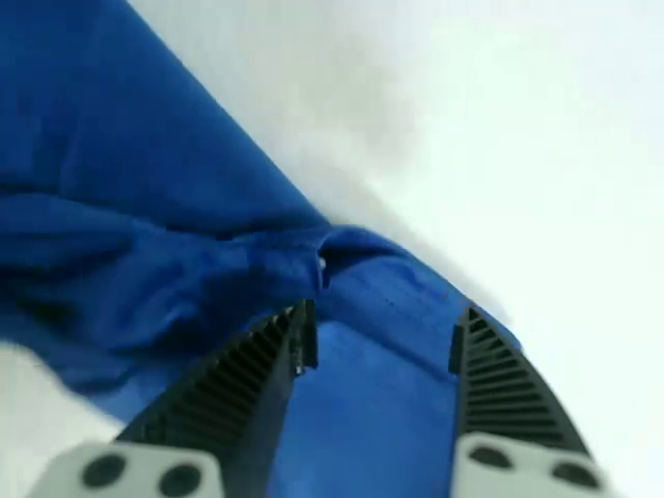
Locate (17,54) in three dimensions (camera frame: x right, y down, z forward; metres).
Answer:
(-0.098, -0.058, 0.139)

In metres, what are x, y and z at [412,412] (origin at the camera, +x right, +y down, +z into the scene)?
(0.027, 0.064, 0.184)

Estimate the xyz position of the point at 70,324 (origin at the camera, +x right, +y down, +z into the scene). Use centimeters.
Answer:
(-8.5, 2.3, 14.6)

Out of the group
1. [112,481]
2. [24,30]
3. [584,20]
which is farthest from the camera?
[584,20]

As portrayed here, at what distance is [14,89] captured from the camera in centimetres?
14.1

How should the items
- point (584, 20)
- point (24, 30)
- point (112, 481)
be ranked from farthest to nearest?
point (584, 20) → point (24, 30) → point (112, 481)

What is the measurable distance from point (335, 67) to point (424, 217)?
6.1 cm

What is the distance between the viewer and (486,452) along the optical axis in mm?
75

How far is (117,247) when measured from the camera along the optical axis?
0.483 feet

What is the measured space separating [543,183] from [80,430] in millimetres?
192

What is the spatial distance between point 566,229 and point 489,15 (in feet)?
0.276

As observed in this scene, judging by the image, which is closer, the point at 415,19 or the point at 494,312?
the point at 415,19

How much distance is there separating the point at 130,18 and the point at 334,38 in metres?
0.063

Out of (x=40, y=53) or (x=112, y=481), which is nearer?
(x=112, y=481)

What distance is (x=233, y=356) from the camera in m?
0.104

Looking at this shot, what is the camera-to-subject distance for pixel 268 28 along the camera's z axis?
15.1cm

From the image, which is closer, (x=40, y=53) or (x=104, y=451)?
(x=104, y=451)

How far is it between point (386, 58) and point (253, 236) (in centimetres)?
7.5

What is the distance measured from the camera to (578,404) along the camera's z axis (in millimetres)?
199

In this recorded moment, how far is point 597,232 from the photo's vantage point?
18.4cm

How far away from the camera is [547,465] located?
7.2 cm

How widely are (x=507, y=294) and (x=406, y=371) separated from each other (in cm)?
5.0

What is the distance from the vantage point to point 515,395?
9.1cm
